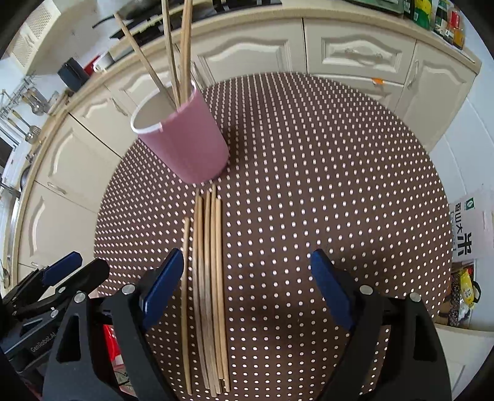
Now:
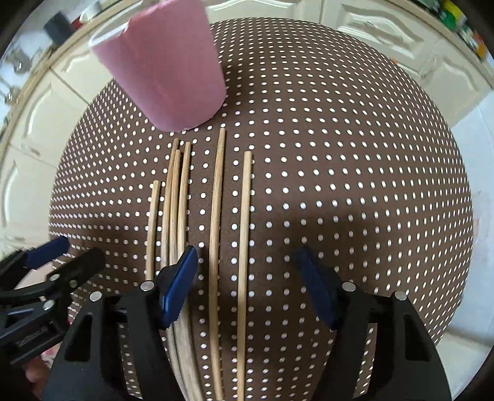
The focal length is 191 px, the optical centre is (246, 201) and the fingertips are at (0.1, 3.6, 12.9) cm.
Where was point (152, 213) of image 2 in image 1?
[185, 240]
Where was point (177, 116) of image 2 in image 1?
[196, 174]
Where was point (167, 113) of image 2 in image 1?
[189, 172]
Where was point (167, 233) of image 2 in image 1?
[196, 254]
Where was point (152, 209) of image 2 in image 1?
[185, 237]
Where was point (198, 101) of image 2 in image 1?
[208, 164]
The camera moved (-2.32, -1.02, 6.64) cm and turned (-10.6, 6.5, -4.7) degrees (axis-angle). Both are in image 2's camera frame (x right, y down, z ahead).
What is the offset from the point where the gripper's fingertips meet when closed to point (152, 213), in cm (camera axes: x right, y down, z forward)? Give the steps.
Same point in image 1: (185, 240)
Lens distortion: too large to triangulate
Estimated depth ≈ 12.5 cm
Right of the camera ≈ -6.8 cm
Down from the camera ≈ 0.9 cm
From the fingertips = (right, down, depth) − fingertips = (-6.8, 0.9, 12.5) − (0.1, 3.6, 12.9) = (-6.9, -2.7, -0.4) cm
Is that point where the fingertips would close? no
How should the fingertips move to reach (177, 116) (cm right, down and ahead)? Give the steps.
Same point in image 1: (196, 174)
Lens distortion: too large to triangulate
Estimated depth ≈ 11.8 cm
Right of the camera ≈ -4.8 cm
Down from the camera ≈ -6.0 cm
From the fingertips = (right, down, depth) − fingertips = (-4.8, -6.0, 11.8) − (0.1, 3.6, 12.9) = (-4.9, -9.6, -1.1) cm
Is that point where the fingertips would close? no
